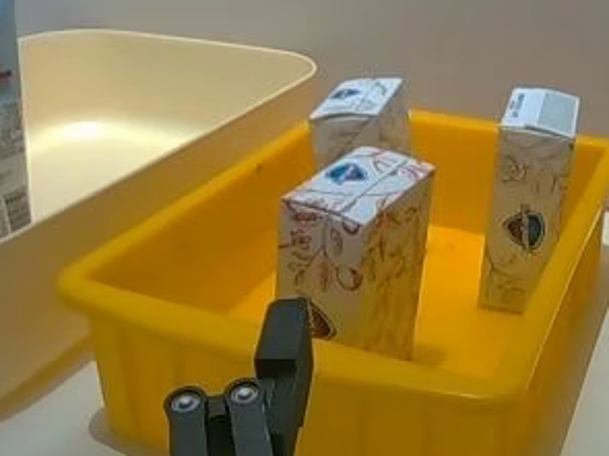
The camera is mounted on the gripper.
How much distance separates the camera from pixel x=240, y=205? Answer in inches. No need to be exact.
About 16 in.
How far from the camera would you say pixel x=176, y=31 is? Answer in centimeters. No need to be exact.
Roughly 63 cm from the viewpoint.
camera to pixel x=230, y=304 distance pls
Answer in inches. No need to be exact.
The depth is 17 in.
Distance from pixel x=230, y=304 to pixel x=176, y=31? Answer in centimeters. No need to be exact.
Somewhere around 28 cm.
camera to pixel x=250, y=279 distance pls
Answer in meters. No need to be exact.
The camera is 0.44 m from pixel x=250, y=279.
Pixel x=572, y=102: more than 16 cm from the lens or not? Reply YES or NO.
YES
